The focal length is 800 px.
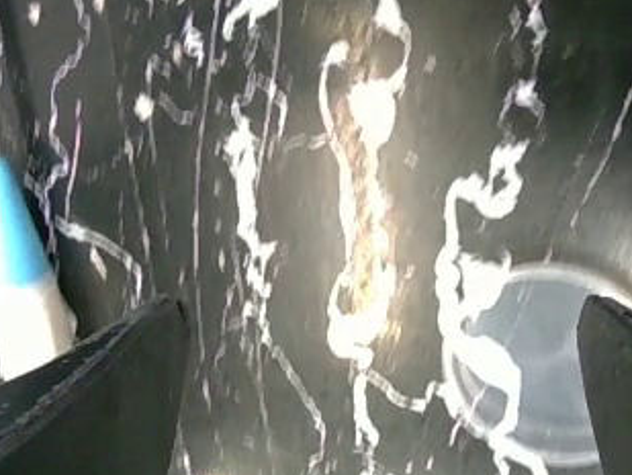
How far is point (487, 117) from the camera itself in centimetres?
22.6

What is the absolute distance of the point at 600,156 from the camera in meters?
0.217

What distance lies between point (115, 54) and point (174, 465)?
0.160 meters

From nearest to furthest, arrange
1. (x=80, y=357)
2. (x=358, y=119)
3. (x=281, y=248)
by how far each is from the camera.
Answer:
(x=80, y=357) < (x=358, y=119) < (x=281, y=248)

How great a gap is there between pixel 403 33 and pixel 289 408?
140 millimetres

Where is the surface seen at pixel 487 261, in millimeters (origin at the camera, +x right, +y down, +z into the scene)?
(53, 7, 241)

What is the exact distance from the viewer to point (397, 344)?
0.866ft

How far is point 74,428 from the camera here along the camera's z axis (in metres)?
0.101

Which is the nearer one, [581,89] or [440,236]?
[581,89]

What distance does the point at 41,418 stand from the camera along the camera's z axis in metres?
0.094

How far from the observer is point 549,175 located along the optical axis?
224 mm

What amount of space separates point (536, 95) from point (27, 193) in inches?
7.41

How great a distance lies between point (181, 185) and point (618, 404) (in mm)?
184

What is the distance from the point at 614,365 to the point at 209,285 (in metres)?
0.183

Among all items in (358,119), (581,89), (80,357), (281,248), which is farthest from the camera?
(281,248)

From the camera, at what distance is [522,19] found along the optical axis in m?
0.212

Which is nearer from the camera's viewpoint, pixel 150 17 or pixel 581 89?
pixel 581 89

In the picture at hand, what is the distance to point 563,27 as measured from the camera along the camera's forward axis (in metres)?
0.209

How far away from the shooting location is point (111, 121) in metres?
0.277

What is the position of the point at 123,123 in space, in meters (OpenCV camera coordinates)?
(-0.064, -0.038, 0.276)

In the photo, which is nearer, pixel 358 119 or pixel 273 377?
pixel 358 119

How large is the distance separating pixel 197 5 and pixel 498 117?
9.9cm

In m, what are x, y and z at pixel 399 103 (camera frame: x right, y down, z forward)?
(0.025, -0.040, 0.235)
